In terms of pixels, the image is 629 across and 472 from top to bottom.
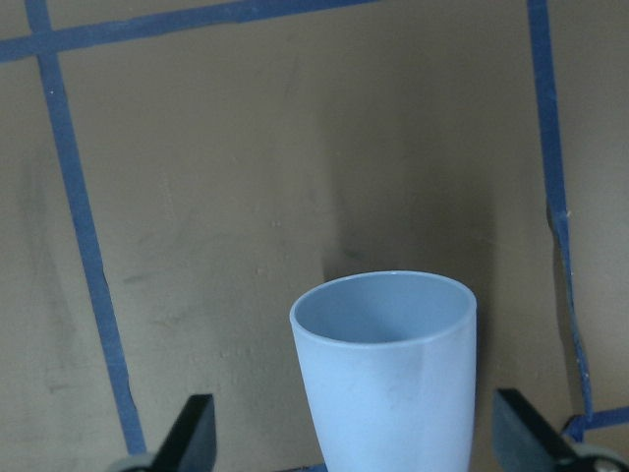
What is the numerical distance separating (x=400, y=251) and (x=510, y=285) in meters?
0.06

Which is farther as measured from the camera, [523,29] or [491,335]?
[491,335]

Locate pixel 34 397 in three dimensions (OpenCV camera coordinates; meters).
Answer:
(-0.148, 0.084, 0.239)

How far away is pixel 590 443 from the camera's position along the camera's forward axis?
0.25 m

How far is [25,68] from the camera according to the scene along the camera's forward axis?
0.22 metres

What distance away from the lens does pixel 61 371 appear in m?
0.24

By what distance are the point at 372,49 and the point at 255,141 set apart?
72mm

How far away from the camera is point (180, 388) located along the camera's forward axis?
0.24 m

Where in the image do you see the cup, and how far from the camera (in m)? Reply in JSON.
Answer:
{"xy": [388, 374], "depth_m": 0.167}

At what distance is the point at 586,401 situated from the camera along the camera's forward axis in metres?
0.25

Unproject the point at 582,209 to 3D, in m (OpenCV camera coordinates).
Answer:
(0.137, -0.014, 0.234)

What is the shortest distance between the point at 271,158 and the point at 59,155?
0.339ft

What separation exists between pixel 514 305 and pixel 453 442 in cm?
8.9

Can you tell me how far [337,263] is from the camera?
23.4 centimetres

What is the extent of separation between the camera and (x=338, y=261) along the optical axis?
23.4 centimetres

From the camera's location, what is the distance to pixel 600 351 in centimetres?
24.5
